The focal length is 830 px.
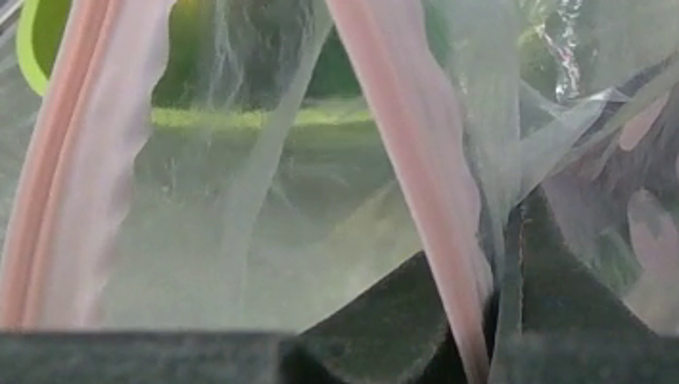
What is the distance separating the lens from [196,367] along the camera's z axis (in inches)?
1.43

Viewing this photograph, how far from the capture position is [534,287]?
0.306ft

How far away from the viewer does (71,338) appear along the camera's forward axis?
0.126 ft

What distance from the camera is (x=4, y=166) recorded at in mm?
540

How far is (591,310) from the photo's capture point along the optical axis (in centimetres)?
8.5

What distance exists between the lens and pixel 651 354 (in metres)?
0.033

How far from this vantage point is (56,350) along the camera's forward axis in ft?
0.124

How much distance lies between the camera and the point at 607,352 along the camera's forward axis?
0.033 metres

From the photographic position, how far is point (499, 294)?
94 mm

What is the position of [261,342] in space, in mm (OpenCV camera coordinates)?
(-3, 6, 36)
